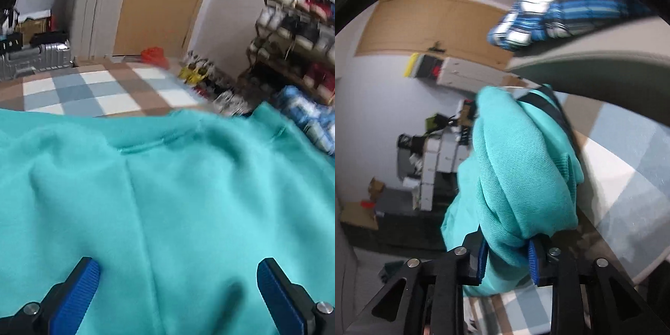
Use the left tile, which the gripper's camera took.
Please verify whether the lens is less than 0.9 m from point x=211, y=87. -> Nope
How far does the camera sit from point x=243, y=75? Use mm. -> Looks like 1336 mm.
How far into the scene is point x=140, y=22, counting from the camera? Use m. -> Maybe 1.520 m.
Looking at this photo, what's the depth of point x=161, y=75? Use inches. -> Point x=161, y=75 sits about 20.4 in away.
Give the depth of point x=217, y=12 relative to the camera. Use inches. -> The camera is 60.0 in from point x=217, y=12.
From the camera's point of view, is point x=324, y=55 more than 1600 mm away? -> Nope
